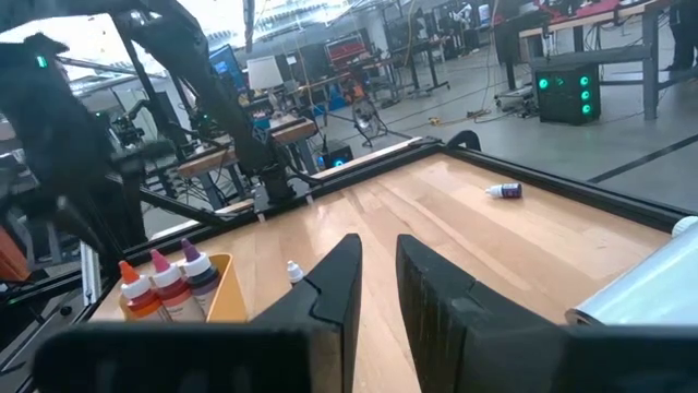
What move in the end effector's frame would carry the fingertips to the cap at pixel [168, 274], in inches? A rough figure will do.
Left 8 inches / down 6 inches / forward 9 inches
